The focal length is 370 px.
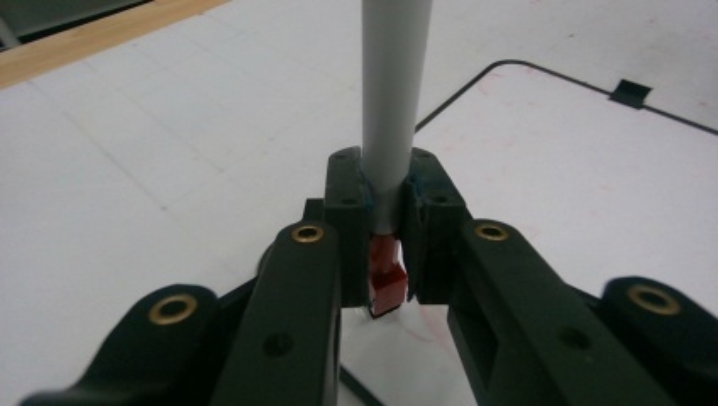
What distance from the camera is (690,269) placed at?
135 millimetres

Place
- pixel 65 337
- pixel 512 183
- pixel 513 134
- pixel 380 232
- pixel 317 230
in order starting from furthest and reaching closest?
pixel 513 134 → pixel 512 183 → pixel 65 337 → pixel 380 232 → pixel 317 230

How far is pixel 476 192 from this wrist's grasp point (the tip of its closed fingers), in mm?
69

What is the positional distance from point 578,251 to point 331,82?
158 mm

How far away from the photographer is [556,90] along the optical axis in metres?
0.207

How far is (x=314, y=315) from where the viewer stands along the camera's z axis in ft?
0.185

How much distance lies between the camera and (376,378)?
0.113 metres

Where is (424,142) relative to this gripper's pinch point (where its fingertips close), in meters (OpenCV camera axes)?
(0.027, -0.025, 0.072)

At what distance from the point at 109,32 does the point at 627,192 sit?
1.228 feet

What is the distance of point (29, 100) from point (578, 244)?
0.961ft

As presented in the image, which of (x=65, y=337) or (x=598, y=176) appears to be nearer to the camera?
(x=65, y=337)

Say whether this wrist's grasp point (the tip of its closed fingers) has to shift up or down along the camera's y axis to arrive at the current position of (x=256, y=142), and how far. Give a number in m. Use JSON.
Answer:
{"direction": "up", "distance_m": 0.026}

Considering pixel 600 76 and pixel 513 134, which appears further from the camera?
pixel 600 76

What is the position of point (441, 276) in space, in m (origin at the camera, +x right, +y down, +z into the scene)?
(0.019, 0.017, 0.086)

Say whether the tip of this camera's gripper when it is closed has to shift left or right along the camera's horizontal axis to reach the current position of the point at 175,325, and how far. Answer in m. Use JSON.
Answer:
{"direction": "left", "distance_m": 0.033}

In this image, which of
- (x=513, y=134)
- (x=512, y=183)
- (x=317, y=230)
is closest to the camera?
(x=317, y=230)

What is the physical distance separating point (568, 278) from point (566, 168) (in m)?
0.059

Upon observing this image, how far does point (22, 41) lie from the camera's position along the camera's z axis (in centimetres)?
116.8

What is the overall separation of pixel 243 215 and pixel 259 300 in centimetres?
10.4

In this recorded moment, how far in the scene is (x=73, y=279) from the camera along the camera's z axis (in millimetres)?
138

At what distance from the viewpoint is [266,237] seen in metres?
0.150

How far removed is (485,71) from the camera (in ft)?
0.712

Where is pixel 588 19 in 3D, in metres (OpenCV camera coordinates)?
(0.171, -0.137, 0.271)

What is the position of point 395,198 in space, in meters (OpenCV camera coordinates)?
(0.009, -0.001, 0.096)

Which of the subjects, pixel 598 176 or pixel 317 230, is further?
pixel 598 176

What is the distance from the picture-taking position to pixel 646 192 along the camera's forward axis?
6.24 inches

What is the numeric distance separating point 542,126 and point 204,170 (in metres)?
0.170
